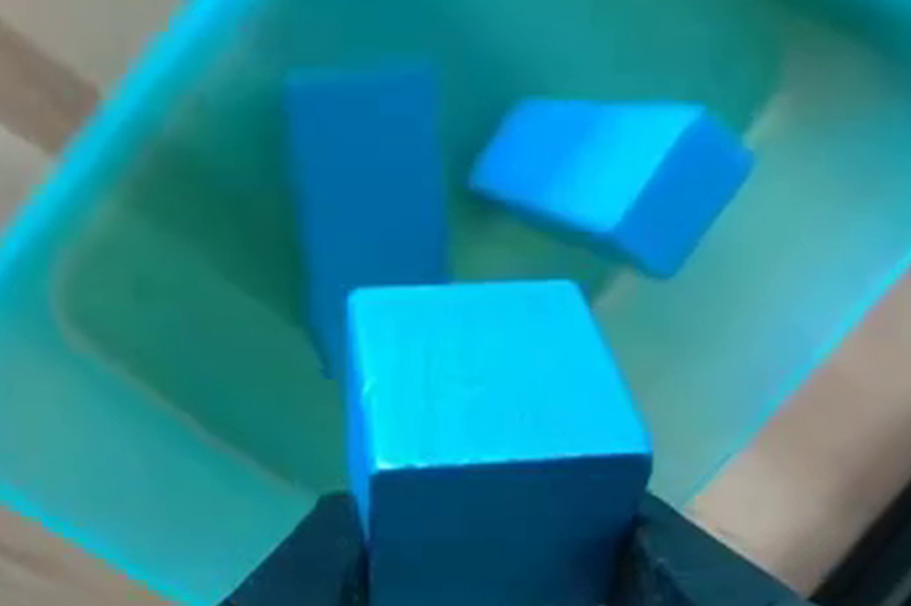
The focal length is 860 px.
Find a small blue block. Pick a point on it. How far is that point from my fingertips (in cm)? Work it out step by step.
Where the fingertips would meet: at (475, 528), depth ≈ 10.9 cm
Small blue block: at (369, 183), depth ≈ 17.0 cm
Ahead = object depth - fingertip depth = 17.0 - 10.9 = 6.1 cm
Right of the fingertips ≈ -1.5 cm
Down from the fingertips ≈ -5.8 cm
Distance = √(ahead² + right² + down²) = √(6.1² + (-1.5)² + (-5.8)²) = 8.5 cm
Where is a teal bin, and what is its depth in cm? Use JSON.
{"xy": [867, 25], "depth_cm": 19.8}
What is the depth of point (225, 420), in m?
0.215
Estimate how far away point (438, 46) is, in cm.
19.7
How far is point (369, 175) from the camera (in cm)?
16.9
